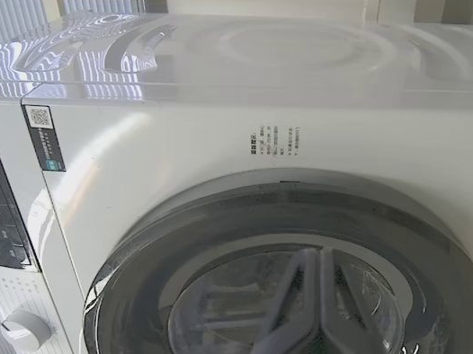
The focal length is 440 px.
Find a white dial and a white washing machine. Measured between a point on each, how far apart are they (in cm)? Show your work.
White dial: pixel (23, 327), depth ~ 46.0 cm
White washing machine: pixel (159, 149), depth ~ 36.3 cm
Difference in the image plane ~ 25.2 cm
Depth difference = 46.0 - 36.3 = 9.7 cm
Straight-line distance = sqrt(difference in the image plane**2 + depth difference**2) = sqrt(25.2**2 + 9.7**2) = 27.0 cm
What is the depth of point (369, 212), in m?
0.361
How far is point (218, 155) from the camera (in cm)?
36.4
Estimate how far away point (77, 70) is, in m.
0.406
